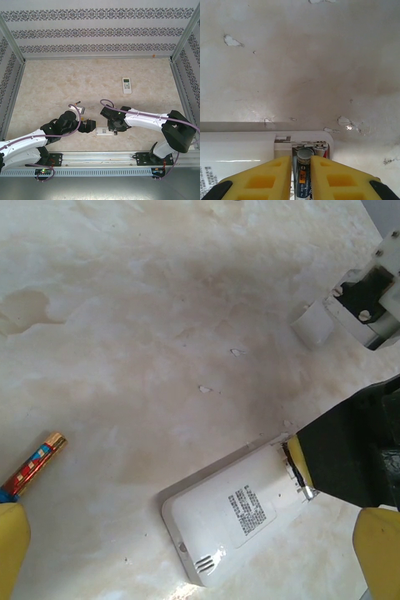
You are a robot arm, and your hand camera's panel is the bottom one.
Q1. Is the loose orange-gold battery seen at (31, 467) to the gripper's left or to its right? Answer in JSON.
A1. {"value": "left"}

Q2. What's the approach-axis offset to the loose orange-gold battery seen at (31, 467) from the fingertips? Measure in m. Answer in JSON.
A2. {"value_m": 0.060}

